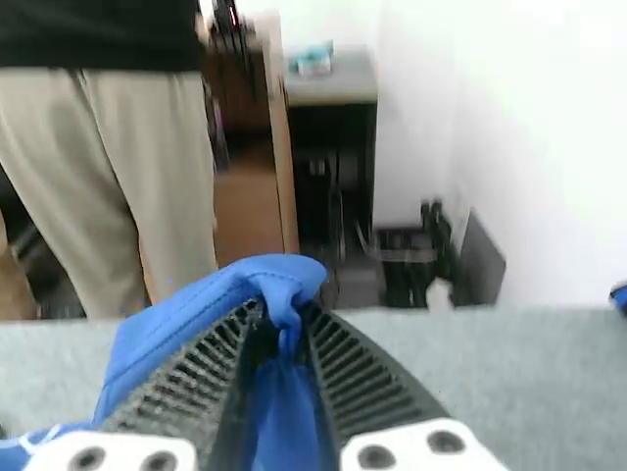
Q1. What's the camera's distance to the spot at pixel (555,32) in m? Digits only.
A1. 0.770

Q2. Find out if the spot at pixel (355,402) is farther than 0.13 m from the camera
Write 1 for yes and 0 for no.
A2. 0

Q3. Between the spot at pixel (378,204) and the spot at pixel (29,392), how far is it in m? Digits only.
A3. 1.226

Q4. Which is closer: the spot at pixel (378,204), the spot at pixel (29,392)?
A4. spot at pixel (29,392)

